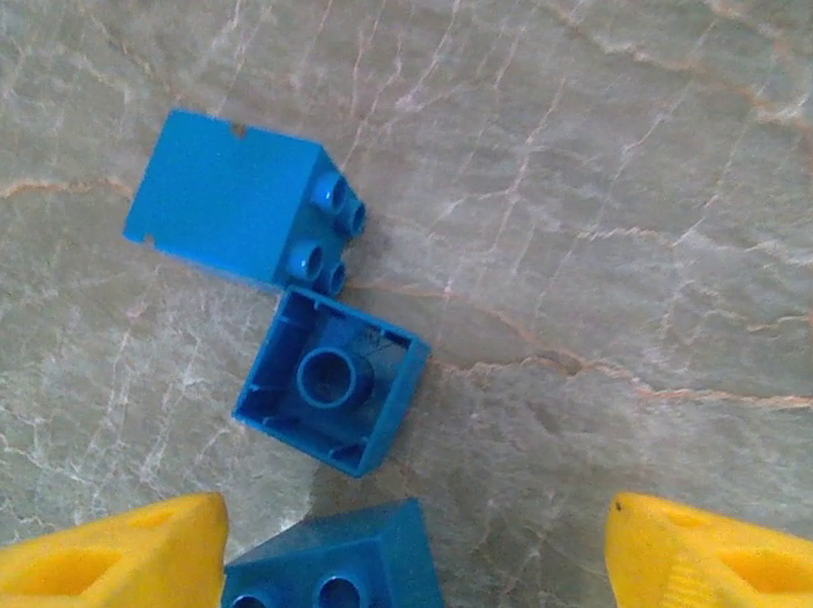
which closer to fingertip, the blue lego at (252, 203) or the blue plastic brick at (345, 580)
The blue plastic brick.

